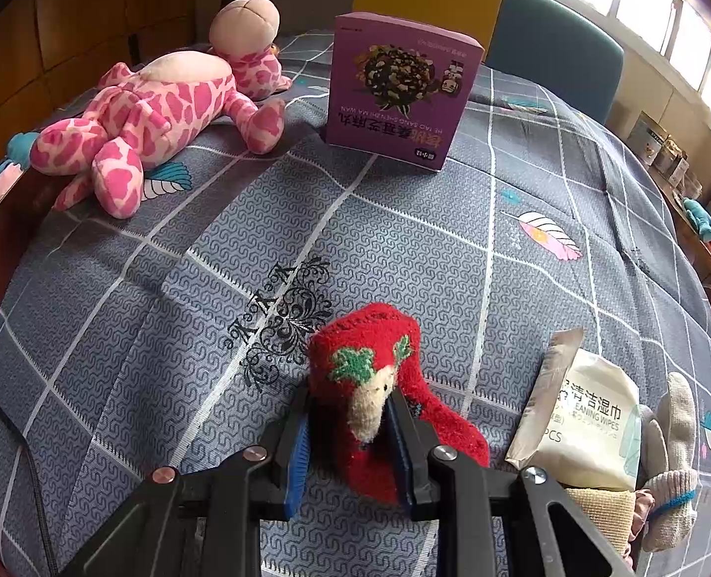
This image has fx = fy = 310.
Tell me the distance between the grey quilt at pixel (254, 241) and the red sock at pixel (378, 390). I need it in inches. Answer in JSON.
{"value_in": 4.2}
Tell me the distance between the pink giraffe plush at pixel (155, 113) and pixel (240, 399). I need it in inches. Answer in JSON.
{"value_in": 7.7}
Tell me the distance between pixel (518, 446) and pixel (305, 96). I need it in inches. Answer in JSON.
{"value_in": 13.7}
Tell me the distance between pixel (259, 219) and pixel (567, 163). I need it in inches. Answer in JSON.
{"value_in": 15.1}
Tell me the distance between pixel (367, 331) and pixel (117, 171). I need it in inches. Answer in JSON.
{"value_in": 6.9}
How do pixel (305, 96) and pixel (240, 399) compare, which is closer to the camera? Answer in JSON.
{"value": "pixel (240, 399)"}
